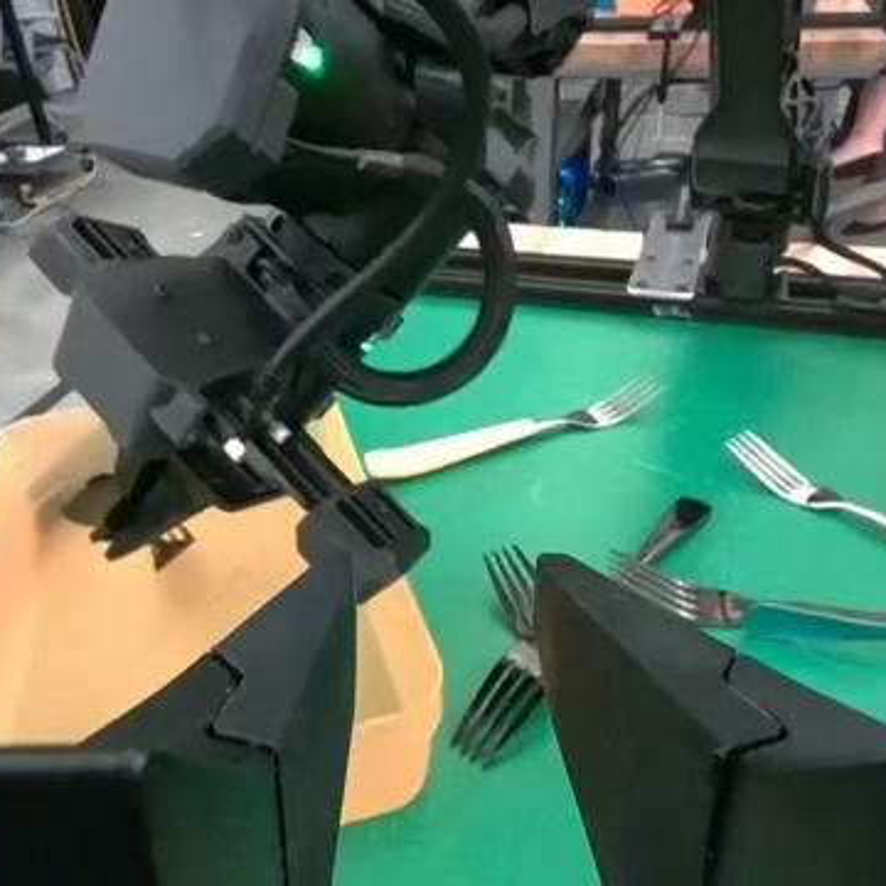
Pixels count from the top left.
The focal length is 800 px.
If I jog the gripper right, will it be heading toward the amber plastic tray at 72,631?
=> Nope
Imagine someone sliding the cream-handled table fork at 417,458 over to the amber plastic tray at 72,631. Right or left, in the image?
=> left
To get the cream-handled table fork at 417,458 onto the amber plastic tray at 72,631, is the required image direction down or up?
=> down
